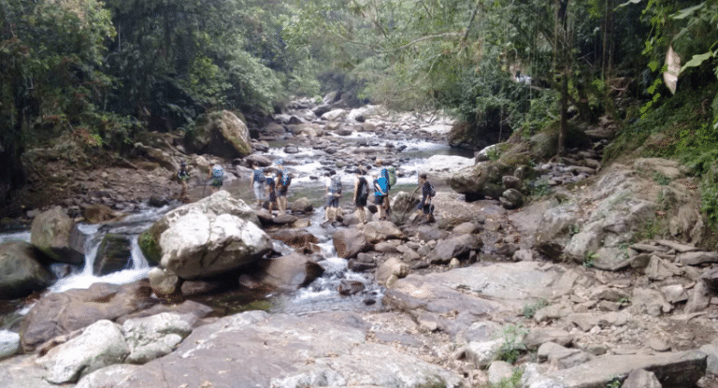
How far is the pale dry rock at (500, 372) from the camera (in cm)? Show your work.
Edge pixels: (486, 372), (513, 372)
Real size ≈ 28.2 cm
Size in the image = 513 - 486 = 27 px
Focal length ≈ 520 px
Depth = focal length × real size / size in the image = 520 × 28.2 / 27 = 543.1 cm
